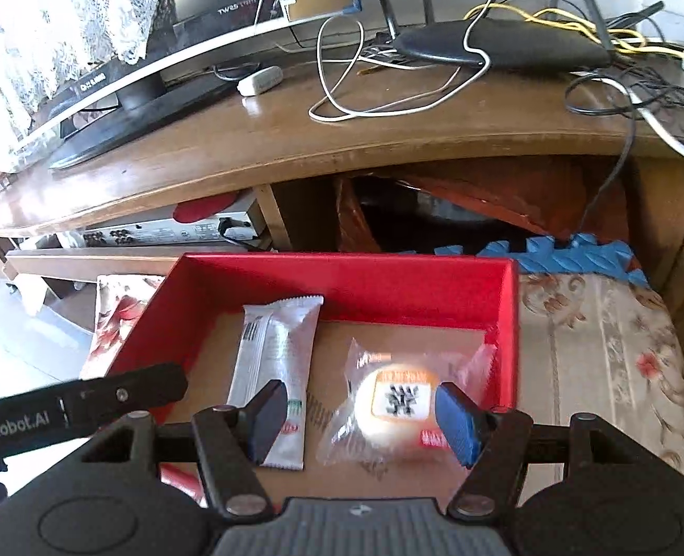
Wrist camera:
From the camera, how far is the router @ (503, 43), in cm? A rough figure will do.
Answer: That's 32 centimeters.
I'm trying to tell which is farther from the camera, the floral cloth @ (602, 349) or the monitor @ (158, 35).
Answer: The monitor.
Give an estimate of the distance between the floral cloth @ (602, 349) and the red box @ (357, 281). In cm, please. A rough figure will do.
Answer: The distance is about 20 centimeters.
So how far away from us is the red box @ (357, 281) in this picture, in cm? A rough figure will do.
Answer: Approximately 29 centimeters.
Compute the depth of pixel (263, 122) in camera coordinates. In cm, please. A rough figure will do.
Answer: Estimated at 36 centimeters.
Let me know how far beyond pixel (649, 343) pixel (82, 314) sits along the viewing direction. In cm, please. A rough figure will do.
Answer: My estimate is 46 centimeters.
